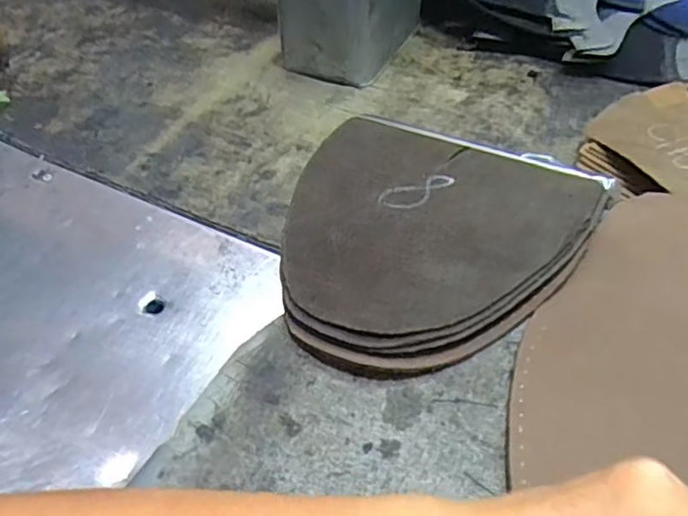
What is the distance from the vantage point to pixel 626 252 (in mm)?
359

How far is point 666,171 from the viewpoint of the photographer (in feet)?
1.590

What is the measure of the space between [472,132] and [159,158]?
0.293m

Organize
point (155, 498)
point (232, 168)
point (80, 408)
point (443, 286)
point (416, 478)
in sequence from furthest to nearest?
1. point (232, 168)
2. point (80, 408)
3. point (443, 286)
4. point (416, 478)
5. point (155, 498)

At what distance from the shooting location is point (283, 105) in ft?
2.057

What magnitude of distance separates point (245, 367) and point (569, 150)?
384 mm

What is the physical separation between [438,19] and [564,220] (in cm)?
44.5

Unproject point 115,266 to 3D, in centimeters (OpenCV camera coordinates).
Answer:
(-17.7, 0.6, 47.3)

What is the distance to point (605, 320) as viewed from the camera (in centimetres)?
33.2

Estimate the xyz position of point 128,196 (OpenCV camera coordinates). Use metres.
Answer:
(-0.186, -0.053, 0.529)

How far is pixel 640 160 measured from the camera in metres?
0.500

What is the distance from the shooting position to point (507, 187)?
365 mm

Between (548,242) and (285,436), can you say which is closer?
(285,436)

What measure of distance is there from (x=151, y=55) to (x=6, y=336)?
15.52 inches

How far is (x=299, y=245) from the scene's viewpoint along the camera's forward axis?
1.156 ft

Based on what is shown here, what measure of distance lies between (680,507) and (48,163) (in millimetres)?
560

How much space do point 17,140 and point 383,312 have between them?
1.524 ft

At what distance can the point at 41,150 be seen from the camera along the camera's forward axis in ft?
1.927

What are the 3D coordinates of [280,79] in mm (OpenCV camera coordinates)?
(-68, -190, 662)

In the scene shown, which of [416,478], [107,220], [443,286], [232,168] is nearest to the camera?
[416,478]

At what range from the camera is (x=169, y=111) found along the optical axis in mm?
624

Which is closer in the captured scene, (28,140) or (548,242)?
(548,242)
